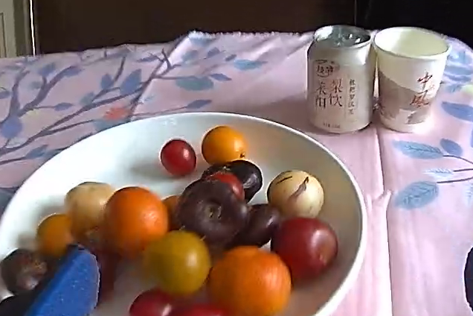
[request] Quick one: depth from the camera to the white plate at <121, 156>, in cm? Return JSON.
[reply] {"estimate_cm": 37.9}
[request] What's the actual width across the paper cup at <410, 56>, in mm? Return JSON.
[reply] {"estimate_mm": 59}
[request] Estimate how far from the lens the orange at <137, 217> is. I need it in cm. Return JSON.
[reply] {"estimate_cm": 25.5}
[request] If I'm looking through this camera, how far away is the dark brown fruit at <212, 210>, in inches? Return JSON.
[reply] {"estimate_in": 10.7}
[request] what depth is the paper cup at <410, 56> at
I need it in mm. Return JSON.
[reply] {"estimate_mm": 386}
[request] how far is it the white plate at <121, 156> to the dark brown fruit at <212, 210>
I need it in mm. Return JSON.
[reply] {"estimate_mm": 147}
